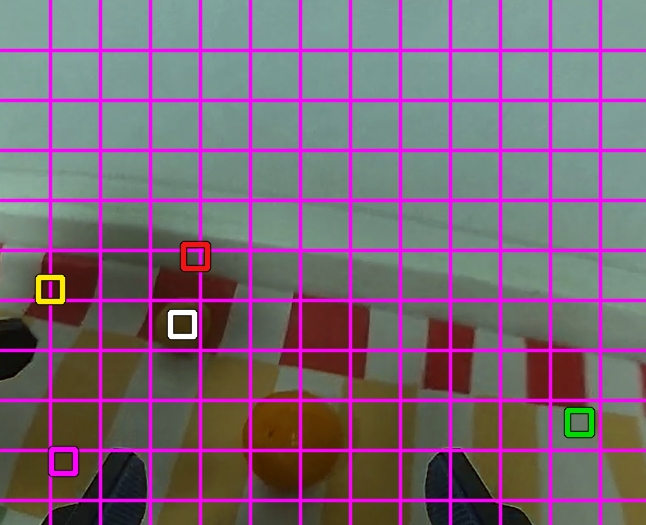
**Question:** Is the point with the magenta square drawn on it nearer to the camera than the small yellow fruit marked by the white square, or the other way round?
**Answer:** the point with the magenta square drawn on it

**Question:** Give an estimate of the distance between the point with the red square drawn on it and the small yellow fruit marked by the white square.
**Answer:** ~4.4 cm

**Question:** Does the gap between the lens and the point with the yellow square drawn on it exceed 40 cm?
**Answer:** no

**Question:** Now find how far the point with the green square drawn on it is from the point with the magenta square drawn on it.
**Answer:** ~26.5 cm

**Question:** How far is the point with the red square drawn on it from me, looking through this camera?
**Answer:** ~27.4 cm

